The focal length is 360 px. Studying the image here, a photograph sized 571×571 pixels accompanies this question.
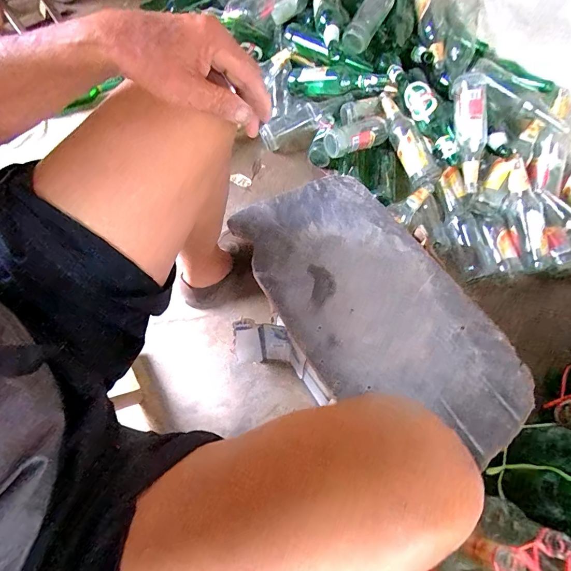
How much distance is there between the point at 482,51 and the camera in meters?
0.950

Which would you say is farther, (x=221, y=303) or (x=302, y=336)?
(x=221, y=303)

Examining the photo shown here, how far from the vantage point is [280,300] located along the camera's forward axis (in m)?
0.585

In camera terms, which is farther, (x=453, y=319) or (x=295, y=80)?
(x=295, y=80)

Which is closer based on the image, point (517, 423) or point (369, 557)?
point (369, 557)

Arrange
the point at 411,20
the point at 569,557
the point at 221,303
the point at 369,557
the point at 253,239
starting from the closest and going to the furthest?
1. the point at 369,557
2. the point at 569,557
3. the point at 253,239
4. the point at 221,303
5. the point at 411,20

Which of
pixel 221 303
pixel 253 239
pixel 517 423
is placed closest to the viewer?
pixel 517 423

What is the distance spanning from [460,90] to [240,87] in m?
0.697

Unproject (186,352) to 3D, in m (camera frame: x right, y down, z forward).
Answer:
(-0.211, 0.142, 0.772)

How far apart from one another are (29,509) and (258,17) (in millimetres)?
1190

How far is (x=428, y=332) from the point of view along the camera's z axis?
59.0cm

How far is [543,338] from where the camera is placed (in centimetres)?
89.2

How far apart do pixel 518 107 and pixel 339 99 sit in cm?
43.0

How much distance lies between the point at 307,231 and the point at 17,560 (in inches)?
22.21

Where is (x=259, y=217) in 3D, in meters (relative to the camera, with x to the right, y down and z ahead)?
(-0.050, -0.129, 0.694)

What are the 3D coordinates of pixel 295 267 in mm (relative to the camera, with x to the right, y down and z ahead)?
(17, -31, 636)

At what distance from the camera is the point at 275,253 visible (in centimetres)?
66.1

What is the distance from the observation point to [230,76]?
0.336m

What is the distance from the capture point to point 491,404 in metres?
0.536

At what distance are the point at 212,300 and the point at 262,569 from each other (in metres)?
0.636

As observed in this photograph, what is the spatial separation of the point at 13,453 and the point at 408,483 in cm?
26.8

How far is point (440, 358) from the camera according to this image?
1.865 ft

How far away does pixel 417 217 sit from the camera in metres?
0.924
